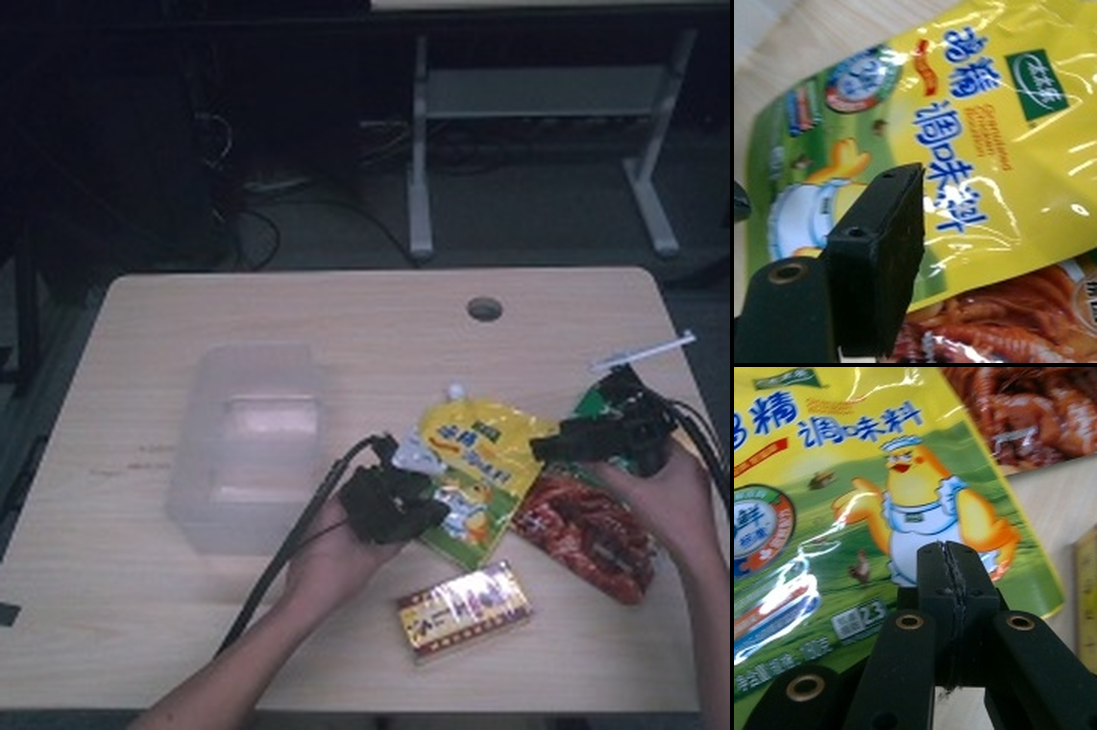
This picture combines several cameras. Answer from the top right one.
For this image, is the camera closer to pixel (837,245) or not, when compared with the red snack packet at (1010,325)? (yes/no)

Yes.

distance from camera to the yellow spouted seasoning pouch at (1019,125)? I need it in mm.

167 millimeters, roughly.

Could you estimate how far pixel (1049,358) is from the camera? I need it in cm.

Roughly 13.3 centimeters from the viewpoint.

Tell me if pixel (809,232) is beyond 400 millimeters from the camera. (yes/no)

No.

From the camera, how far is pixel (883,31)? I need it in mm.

The depth is 248 millimeters.

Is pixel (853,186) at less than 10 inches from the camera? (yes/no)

Yes.

